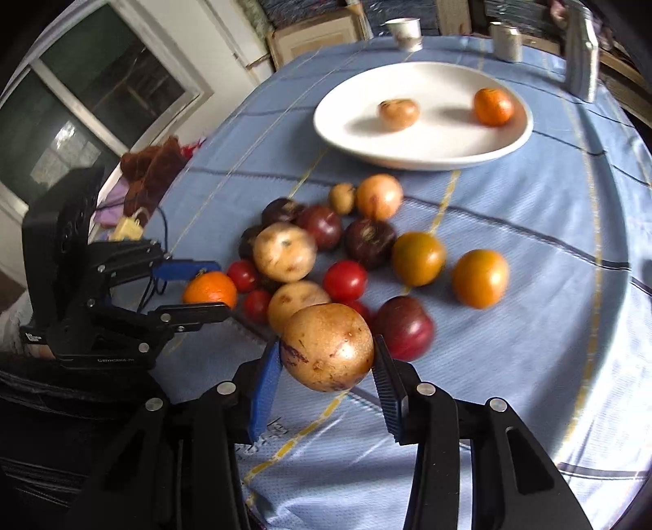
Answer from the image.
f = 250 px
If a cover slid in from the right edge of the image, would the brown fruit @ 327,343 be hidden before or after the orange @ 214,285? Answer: Before.
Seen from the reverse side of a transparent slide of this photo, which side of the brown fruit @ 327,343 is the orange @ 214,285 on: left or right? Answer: Right.
